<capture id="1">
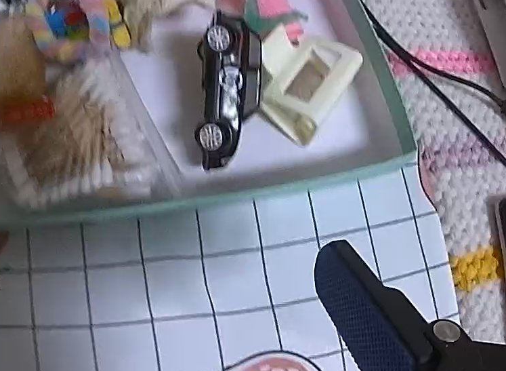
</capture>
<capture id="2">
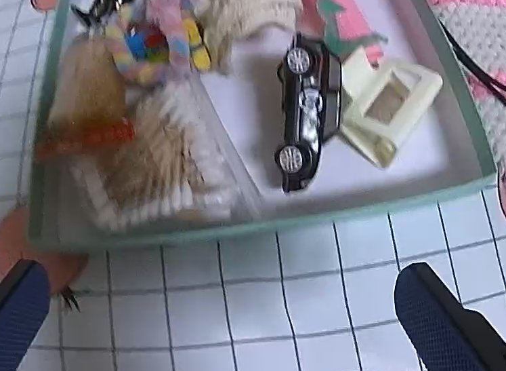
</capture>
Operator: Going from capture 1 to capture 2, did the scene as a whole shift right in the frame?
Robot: yes
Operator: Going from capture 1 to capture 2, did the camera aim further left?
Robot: yes
